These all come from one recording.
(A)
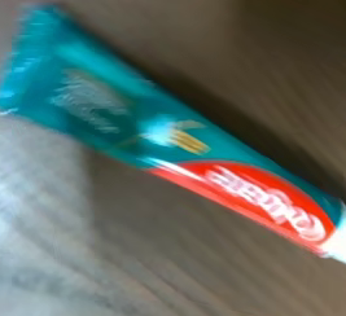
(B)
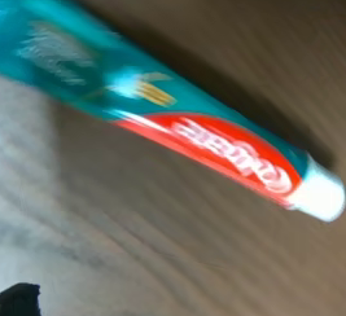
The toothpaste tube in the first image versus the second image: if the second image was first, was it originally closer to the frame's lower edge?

no

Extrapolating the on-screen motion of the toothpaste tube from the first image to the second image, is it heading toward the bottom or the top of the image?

the top

